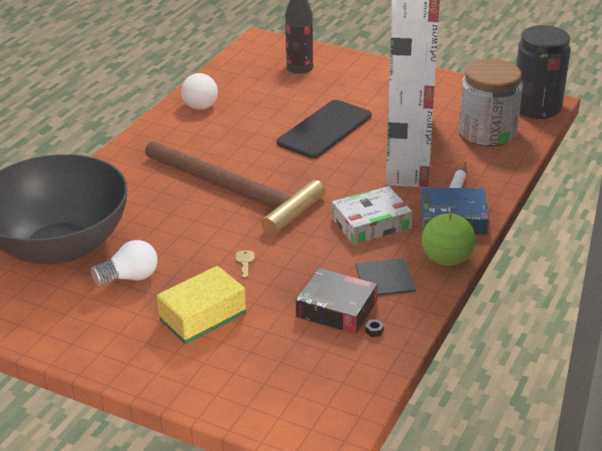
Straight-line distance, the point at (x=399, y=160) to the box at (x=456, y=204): 0.11 metres.
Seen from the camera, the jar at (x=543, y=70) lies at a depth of 1.61 metres.
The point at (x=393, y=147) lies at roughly 1.48 metres from the camera.
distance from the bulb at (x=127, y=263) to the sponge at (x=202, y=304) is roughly 0.13 metres
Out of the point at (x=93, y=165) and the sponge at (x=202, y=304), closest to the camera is the sponge at (x=202, y=304).
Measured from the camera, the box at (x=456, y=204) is 1.43 metres away.
